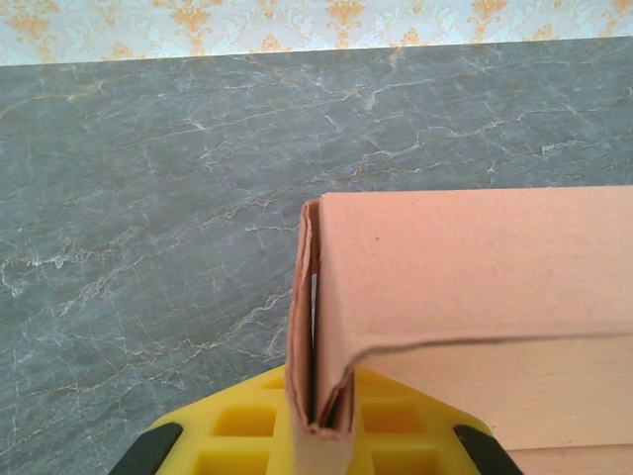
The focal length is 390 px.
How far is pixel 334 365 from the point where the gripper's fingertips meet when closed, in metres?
0.023

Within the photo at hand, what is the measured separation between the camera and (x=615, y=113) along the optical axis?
0.317 m

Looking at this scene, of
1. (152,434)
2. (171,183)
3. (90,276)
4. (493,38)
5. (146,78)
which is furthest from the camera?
(493,38)

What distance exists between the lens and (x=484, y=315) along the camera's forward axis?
7.5 cm

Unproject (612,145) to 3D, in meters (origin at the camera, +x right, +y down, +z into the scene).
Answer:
(0.229, -0.070, 0.293)

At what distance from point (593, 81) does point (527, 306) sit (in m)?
0.369

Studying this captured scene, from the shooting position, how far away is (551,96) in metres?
0.328

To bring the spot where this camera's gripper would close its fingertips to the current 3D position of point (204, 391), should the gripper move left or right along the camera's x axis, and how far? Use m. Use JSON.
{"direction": "left", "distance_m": 0.053}

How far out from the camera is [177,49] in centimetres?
37.4

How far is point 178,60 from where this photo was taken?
0.353 meters

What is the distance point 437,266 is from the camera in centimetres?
8.4

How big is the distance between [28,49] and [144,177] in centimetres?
21.8

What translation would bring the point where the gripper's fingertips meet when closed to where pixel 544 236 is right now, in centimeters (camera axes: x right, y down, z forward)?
(5.5, -3.5, 0.0)

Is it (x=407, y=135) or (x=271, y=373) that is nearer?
(x=271, y=373)

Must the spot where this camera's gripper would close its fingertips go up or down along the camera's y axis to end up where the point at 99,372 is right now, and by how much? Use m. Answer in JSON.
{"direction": "down", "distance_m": 0.032}

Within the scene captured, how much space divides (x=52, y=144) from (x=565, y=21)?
491 millimetres

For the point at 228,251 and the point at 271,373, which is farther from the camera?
the point at 228,251

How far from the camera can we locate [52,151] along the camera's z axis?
28.1cm

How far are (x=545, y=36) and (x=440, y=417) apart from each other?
0.474 metres

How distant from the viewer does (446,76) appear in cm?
34.4

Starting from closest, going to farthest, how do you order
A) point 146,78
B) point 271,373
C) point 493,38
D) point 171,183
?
point 271,373 → point 171,183 → point 146,78 → point 493,38

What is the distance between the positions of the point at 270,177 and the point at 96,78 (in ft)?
0.651

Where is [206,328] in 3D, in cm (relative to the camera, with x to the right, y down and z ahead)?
(-5.6, 4.7, 20.5)

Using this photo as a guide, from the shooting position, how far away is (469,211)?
10.0 centimetres

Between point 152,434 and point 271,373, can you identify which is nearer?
point 152,434

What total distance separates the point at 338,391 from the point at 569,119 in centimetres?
33.8

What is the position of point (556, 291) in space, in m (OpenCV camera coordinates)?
(0.051, 0.011, 0.081)
